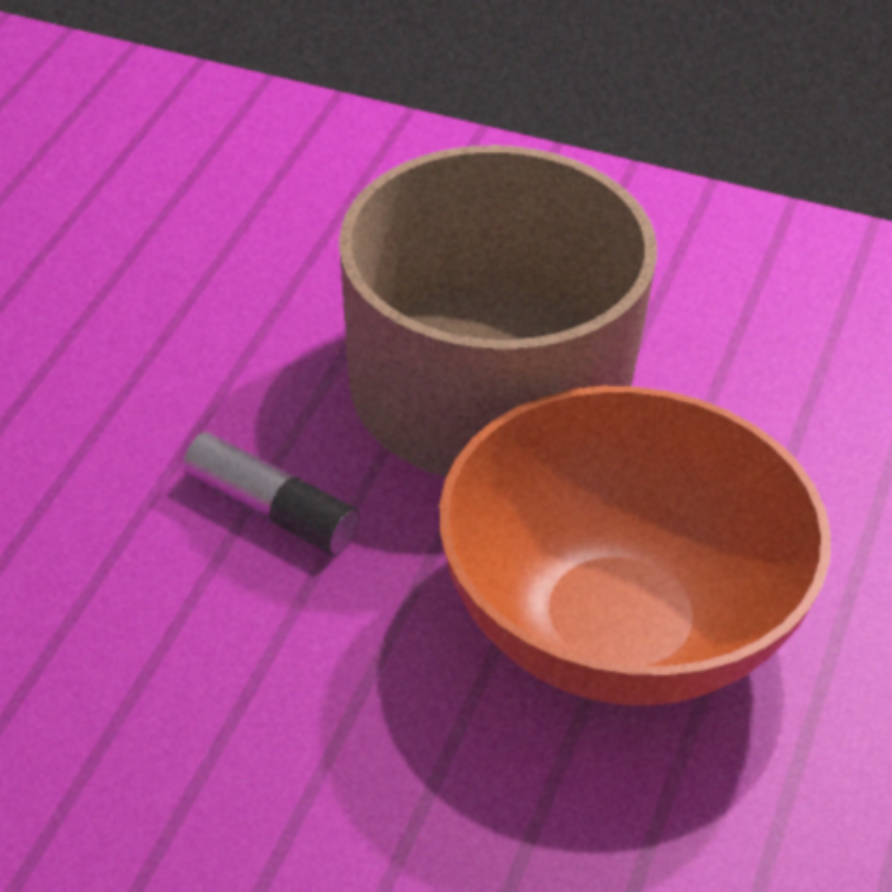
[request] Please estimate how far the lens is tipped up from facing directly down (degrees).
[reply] 44
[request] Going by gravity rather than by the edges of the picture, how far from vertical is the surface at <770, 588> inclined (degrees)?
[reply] 36
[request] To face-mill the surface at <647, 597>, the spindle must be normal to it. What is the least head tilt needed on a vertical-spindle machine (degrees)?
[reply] 0
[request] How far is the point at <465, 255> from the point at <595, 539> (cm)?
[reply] 14.1
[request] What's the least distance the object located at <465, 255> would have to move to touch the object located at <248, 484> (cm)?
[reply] 3.8
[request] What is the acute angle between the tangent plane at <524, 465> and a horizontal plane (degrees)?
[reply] 65
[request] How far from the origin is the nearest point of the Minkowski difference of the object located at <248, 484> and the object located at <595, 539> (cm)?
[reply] 4.2
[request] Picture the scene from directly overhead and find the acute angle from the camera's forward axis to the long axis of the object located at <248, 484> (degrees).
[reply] 58
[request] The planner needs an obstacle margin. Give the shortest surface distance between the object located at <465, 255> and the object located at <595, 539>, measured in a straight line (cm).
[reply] 0.5
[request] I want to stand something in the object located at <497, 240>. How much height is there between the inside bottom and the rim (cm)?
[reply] 6.5
